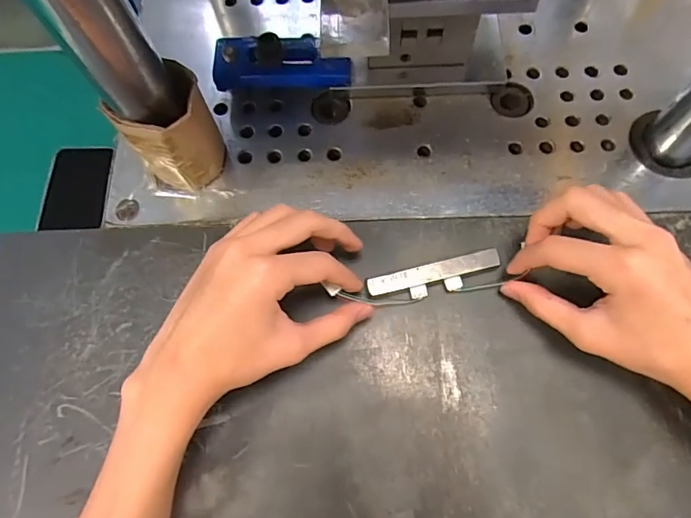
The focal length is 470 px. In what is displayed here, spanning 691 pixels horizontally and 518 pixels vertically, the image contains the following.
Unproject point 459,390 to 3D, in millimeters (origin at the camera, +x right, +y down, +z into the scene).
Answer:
(79, 91, 326)

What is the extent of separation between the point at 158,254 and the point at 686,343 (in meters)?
0.354

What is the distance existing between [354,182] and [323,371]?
0.151 metres

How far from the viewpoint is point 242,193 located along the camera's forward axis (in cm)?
37.9

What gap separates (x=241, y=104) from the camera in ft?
1.341

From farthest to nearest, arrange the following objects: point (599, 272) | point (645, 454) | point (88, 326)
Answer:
point (88, 326)
point (645, 454)
point (599, 272)

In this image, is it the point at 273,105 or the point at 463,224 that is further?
the point at 273,105

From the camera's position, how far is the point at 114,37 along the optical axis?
258 mm

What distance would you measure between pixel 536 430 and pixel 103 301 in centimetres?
32.7

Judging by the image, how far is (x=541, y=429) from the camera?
1.042 ft

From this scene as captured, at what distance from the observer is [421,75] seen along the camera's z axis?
1.318ft

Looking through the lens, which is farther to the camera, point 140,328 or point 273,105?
point 273,105

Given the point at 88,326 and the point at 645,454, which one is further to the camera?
the point at 88,326

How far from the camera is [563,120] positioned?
39.0cm

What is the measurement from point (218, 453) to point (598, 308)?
26.4 cm

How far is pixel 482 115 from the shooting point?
1.292 ft

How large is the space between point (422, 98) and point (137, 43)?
0.228 m

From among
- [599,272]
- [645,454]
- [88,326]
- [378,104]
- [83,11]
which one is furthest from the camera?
[378,104]

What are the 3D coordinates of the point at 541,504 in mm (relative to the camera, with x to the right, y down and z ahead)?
(126, 159, 303)

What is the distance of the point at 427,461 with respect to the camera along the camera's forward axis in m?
0.312

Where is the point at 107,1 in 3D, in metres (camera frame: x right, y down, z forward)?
(-0.123, -0.134, 0.243)

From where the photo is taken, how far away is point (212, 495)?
1.030 ft
